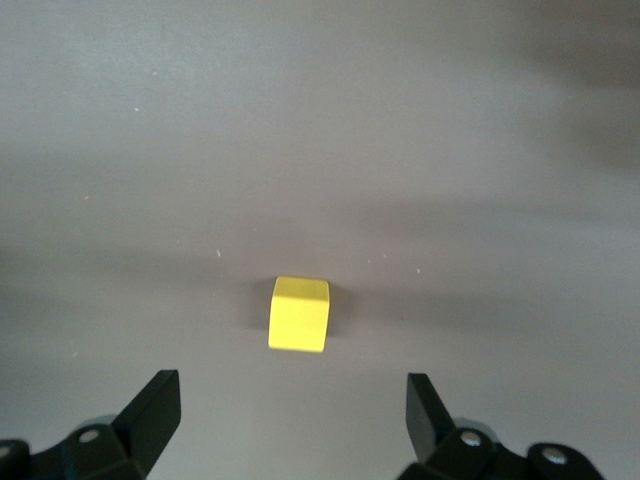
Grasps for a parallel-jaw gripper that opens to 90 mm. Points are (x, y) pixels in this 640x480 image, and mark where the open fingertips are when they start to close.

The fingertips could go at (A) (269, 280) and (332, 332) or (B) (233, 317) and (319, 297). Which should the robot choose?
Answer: A

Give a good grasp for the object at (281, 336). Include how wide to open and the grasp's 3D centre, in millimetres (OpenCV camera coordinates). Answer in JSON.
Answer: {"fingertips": [[262, 306], [338, 313]], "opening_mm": 71, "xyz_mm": [-20, 64, 364]}

